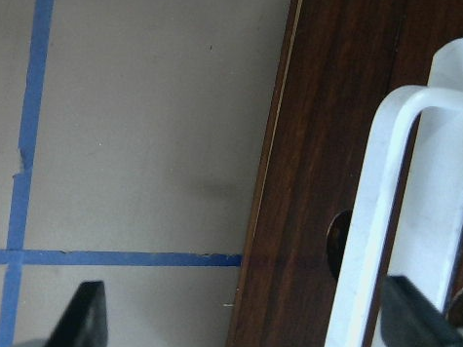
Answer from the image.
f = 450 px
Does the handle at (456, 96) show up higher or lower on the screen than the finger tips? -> The handle at (456, 96) is higher in the image.
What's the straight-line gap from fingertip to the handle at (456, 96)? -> 10.7 centimeters in a straight line.
